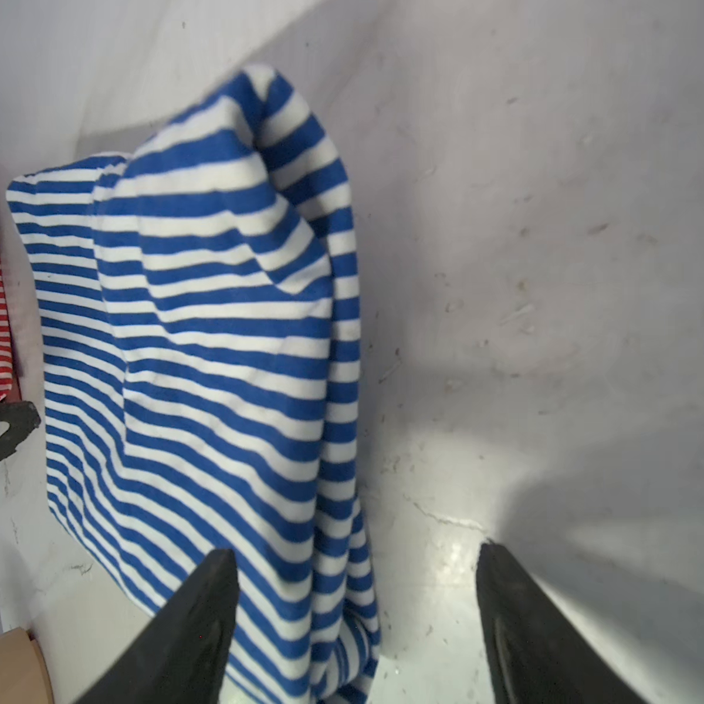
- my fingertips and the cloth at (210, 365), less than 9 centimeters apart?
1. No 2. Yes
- 2.
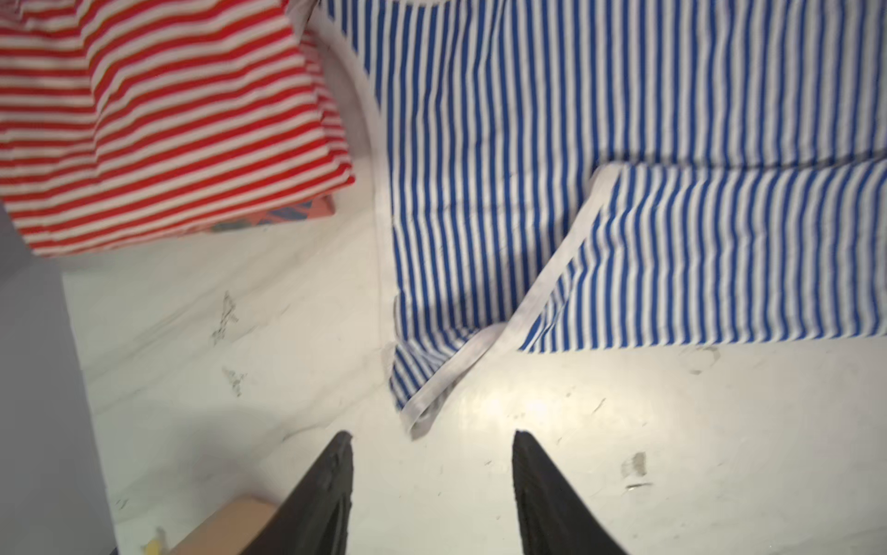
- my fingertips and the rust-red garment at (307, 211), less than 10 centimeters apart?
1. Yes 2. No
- 2.
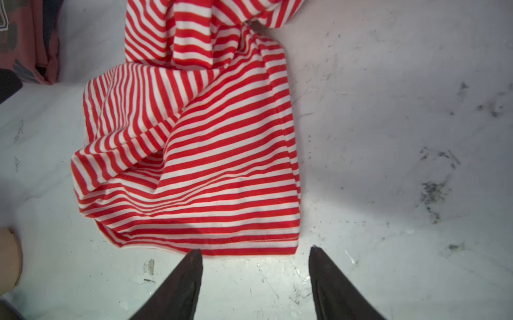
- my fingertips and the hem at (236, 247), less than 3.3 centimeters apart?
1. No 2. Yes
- 1.
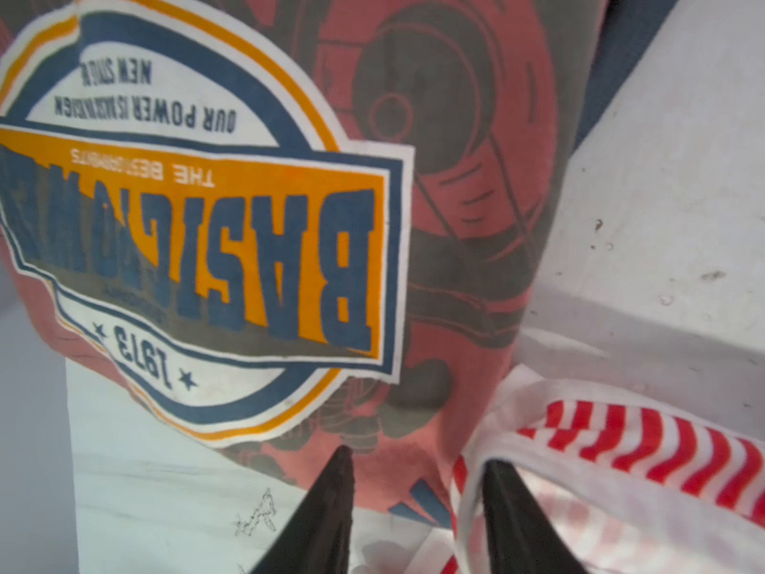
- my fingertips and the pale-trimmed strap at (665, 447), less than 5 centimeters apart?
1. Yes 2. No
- 2.
